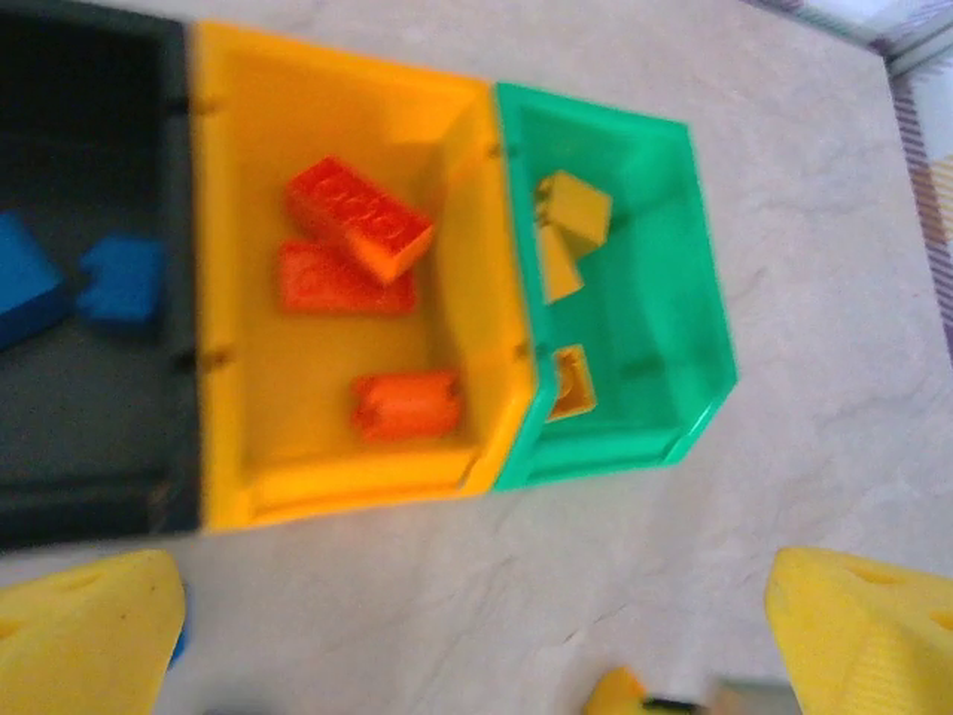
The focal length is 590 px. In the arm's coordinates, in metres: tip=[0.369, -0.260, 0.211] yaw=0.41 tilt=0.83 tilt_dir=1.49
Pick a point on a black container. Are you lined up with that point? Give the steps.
Black container: at (97, 408)
Spot straight below the gripper: (272, 538)
Offset right in the picture ≈ -0.072 m
Offset up in the picture ≈ 0.052 m
Picture right, in the arm's axes = (cos(yaw), sin(yaw)) = (cos(0.41), sin(0.41)) = (0.917, 0.399)
Picture up, in the arm's axes = (-sin(yaw), cos(yaw)) = (-0.399, 0.917)
Move = offset right × picture right + offset up × picture up = -0.072 × (0.917, 0.399) + 0.052 × (-0.399, 0.917) = (-0.087, 0.019) m
Goal = tip + move = (0.369, -0.260) + (-0.087, 0.019) = (0.282, -0.241) m
Length of the move = √((-0.087)² + 0.019²) = 0.089 m
Lined up (within 0.02 m)? 0.089 ≥ 0.02, so no
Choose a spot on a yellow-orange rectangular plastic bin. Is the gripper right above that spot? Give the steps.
Yellow-orange rectangular plastic bin: at (279, 105)
Spot straight below the gripper: (272, 538)
Offset right in the picture ≈ -0.020 m
Offset up in the picture ≈ 0.172 m
Picture right, in the arm's axes = (cos(yaw), sin(yaw)) = (cos(0.41), sin(0.41)) = (0.917, 0.399)
Picture up, in the arm's axes = (-sin(yaw), cos(yaw)) = (-0.399, 0.917)
Move = offset right × picture right + offset up × picture up = -0.020 × (0.917, 0.399) + 0.172 × (-0.399, 0.917) = (-0.087, 0.150) m
Goal = tip + move = (0.369, -0.260) + (-0.087, 0.150) = (0.282, -0.110) m
Length of the move = √((-0.087)² + 0.150²) = 0.173 m
Lined up (within 0.02 m)? 0.173 ≥ 0.02, so no
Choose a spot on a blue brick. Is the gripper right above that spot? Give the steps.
Blue brick: at (124, 267)
Spot straight below the gripper: (272, 538)
Offset right in the picture ≈ -0.068 m
Offset up in the picture ≈ 0.102 m
Picture right, in the arm's axes = (cos(yaw), sin(yaw)) = (cos(0.41), sin(0.41)) = (0.917, 0.399)
Picture up, in the arm's axes = (-sin(yaw), cos(yaw)) = (-0.399, 0.917)
Move = offset right × picture right + offset up × picture up = -0.068 × (0.917, 0.399) + 0.102 × (-0.399, 0.917) = (-0.103, 0.066) m
Goal = tip + move = (0.369, -0.260) + (-0.103, 0.066) = (0.266, -0.194) m
Length of the move = √((-0.103)² + 0.066²) = 0.122 m
Lined up (within 0.02 m)? 0.122 ≥ 0.02, so no
